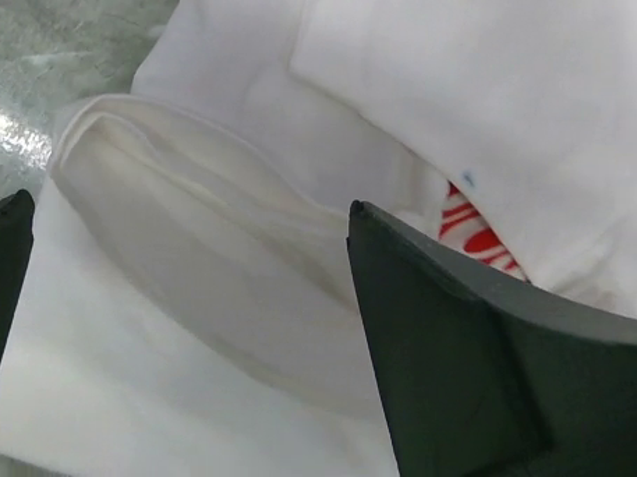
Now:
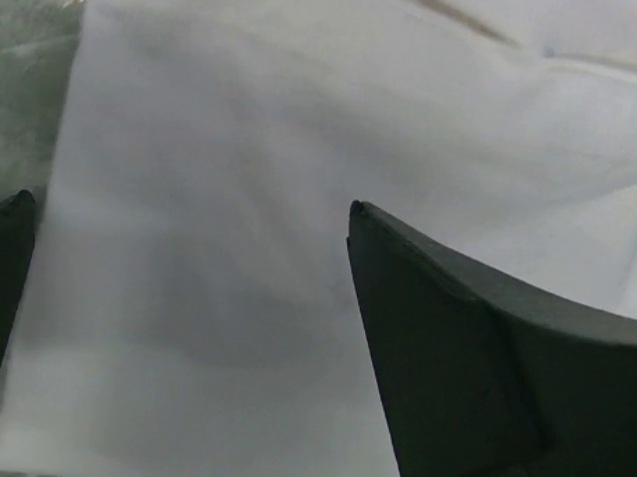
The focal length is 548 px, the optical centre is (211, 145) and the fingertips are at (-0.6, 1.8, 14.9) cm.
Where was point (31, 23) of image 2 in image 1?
[47, 38]
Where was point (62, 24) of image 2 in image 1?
[72, 41]
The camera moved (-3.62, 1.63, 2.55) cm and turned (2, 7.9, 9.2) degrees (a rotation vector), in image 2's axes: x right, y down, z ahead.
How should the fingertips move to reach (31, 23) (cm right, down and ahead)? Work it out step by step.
In image 1: (47, 38)
Lens distortion: small
Without the rotation = (47, 38) rotated by (-2, -7.9, -9.2) degrees = (-53, 87)
Disparity in x = -53 - 31 = -84 px
Pixels from centre = -53 - 211 = -264 px
Depth = (focal length * move right - pixels from centre * move ahead) / disparity = (548 * (-3.62) - (-264) * 2.55) / (-84) = (-1983.76 - (-673.2)) / (-84) = -1310.56 / (-84) = 15.6 cm
Right of the camera = (x - centre x) * depth / focal length = (31 - 211) * 15.6 / 548 = -5.1 cm
Down from the camera = (y - centre y) * depth / focal length = (23 - 145) * 15.6 / 548 = -3.5 cm
From the fingertips = (right, down, depth) - fingertips = (-5.1, -3.5, 15.6) - (-0.6, 1.8, 14.9) = (-4.5, -5.3, 0.7) cm
Is that point where the fingertips would close? no
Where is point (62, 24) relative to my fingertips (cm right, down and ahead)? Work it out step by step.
In image 1: (72, 41)
Lens distortion: small
Without the rotation = (72, 41) rotated by (-2, -7.9, -9.2) degrees = (-25, 87)
Disparity in x = -25 - 62 = -87 px
Pixels from centre = -25 - 211 = -236 px
Depth = (focal length * move right - pixels from centre * move ahead) / disparity = (548 * (-3.62) - (-236) * 2.55) / (-87) = (-1983.76 - (-601.8)) / (-87) = -1381.96 / (-87) = 15.9 cm
Right of the camera = (x - centre x) * depth / focal length = (62 - 211) * 15.9 / 548 = -4.3 cm
Down from the camera = (y - centre y) * depth / focal length = (24 - 145) * 15.9 / 548 = -3.5 cm
From the fingertips = (right, down, depth) - fingertips = (-4.3, -3.5, 15.9) - (-0.6, 1.8, 14.9) = (-3.7, -5.3, 1.0) cm
Is that point where the fingertips would close? no
